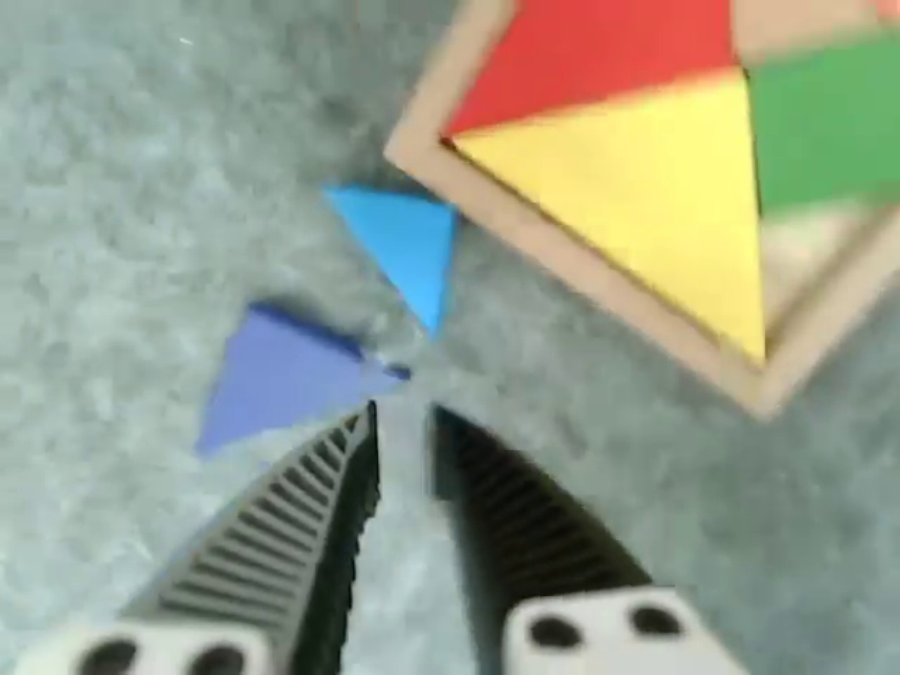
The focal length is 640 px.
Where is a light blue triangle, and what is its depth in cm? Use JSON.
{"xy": [402, 246], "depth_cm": 16.0}
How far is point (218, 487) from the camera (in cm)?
19.5
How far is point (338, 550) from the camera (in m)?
0.10
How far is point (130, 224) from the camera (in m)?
0.17
